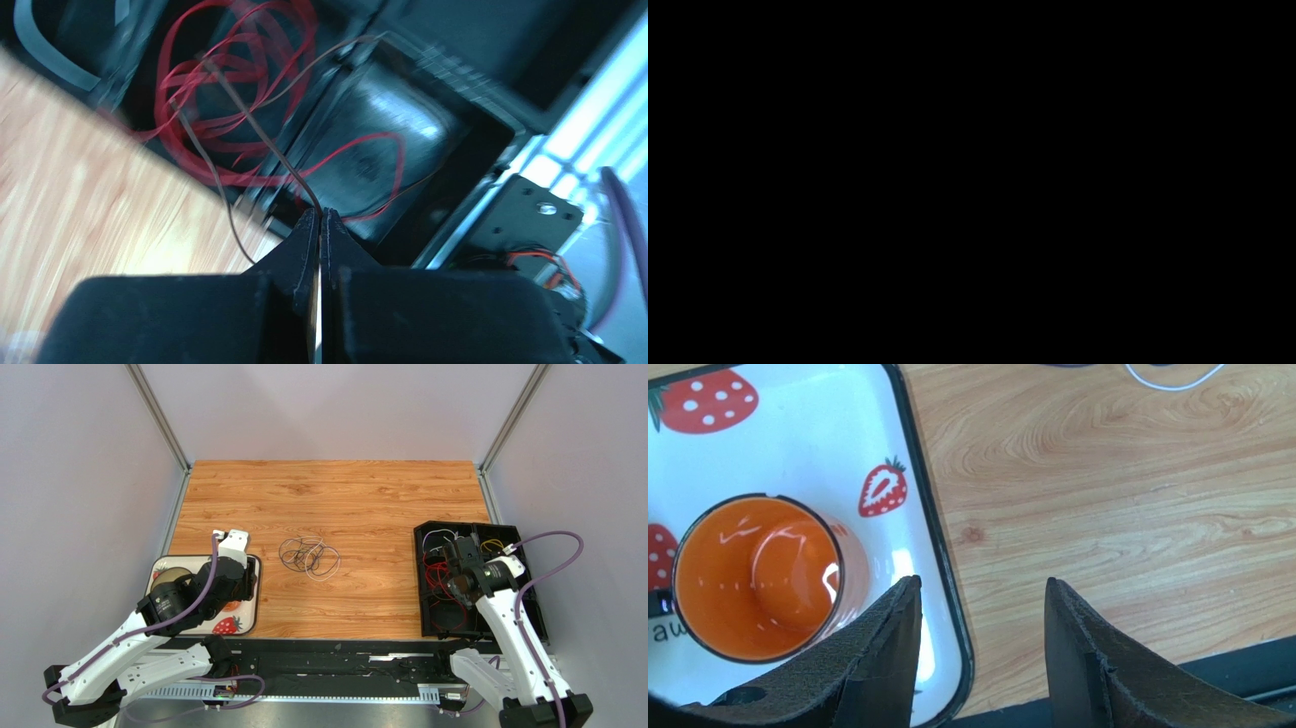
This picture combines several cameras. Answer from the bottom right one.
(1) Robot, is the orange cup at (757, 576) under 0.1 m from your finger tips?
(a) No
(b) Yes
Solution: (a) No
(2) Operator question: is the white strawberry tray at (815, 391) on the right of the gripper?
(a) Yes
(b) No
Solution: (b) No
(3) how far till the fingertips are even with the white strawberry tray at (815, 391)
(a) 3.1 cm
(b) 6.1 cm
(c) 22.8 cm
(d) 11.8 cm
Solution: (c) 22.8 cm
